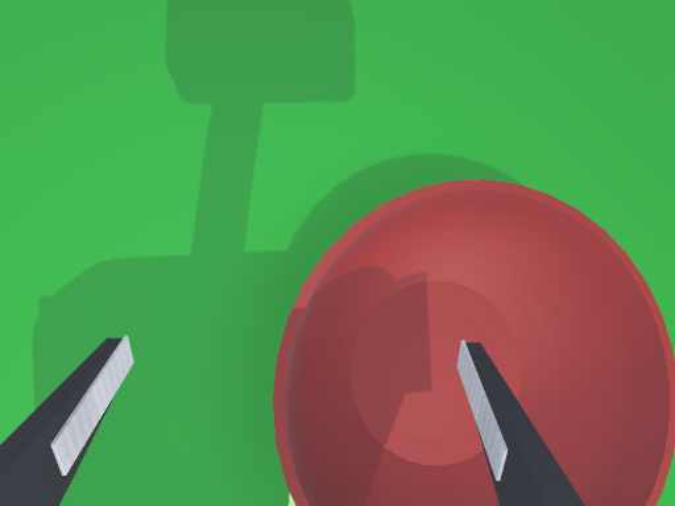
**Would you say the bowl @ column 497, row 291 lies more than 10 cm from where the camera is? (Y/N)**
Y.

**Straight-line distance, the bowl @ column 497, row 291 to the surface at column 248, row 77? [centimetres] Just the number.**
11.9

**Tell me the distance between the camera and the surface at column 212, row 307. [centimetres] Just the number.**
15.4

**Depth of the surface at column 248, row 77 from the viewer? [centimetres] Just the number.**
16.5

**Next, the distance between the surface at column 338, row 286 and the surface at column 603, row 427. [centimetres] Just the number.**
9.8

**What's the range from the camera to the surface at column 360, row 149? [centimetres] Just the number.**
16.9

